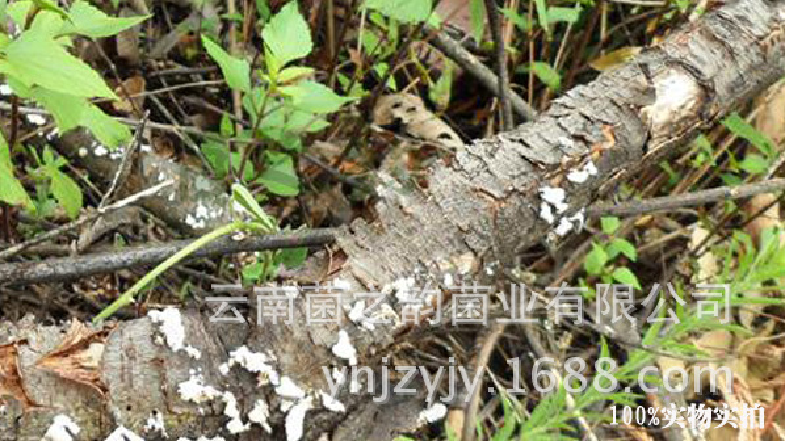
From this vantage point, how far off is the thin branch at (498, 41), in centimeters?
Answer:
Close to 150.6 centimeters.
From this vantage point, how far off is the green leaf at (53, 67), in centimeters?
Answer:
Close to 102.1 centimeters.
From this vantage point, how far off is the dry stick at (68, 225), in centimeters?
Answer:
Close to 120.1 centimeters.
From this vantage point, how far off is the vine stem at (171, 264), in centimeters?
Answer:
Close to 114.4 centimeters.
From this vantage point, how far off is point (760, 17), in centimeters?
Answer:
Close to 141.1 centimeters.
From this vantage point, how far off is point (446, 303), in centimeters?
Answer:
Close to 117.0 centimeters.
